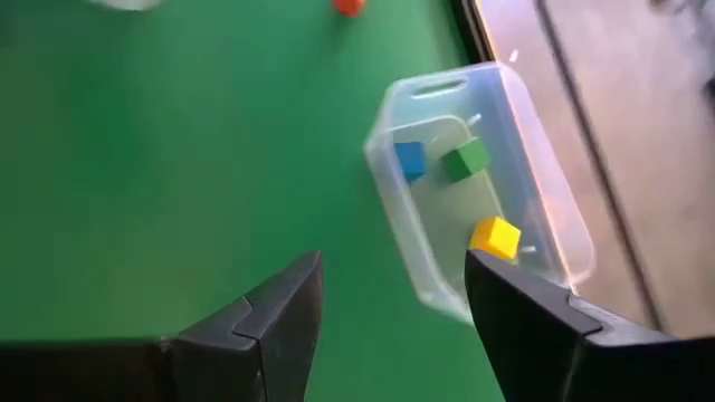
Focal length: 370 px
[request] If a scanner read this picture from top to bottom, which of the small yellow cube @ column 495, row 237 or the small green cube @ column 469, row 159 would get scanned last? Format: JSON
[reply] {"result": "the small yellow cube"}
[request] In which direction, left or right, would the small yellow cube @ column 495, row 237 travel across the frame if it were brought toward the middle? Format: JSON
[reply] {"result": "left"}
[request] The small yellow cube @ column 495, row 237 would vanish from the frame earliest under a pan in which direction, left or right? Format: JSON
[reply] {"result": "left"}
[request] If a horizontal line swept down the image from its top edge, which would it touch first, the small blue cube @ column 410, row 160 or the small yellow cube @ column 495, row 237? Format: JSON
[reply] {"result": "the small blue cube"}
